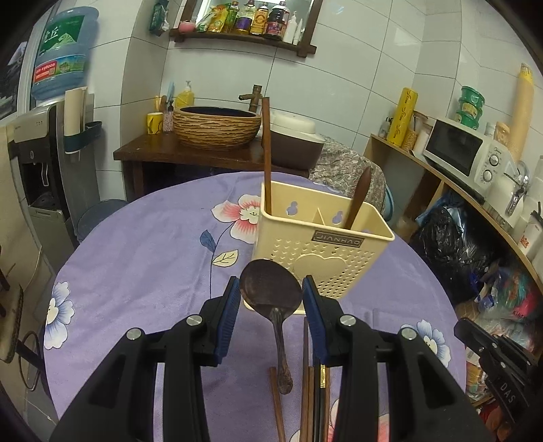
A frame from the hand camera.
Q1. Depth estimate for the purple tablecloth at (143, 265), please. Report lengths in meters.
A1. Approx. 0.268 m.

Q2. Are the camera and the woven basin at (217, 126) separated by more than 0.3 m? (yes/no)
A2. Yes.

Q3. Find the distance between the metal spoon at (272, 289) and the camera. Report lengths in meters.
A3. Approx. 0.118 m.

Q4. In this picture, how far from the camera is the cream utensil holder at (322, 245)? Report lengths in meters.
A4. Approx. 0.192 m.

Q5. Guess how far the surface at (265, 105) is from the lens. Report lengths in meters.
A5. Approx. 0.175 m.

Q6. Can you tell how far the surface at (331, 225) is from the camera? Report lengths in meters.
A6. Approx. 0.256 m.

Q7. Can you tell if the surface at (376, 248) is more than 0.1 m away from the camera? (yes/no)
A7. Yes.

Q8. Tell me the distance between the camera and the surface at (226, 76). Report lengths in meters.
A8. Approx. 0.867 m.

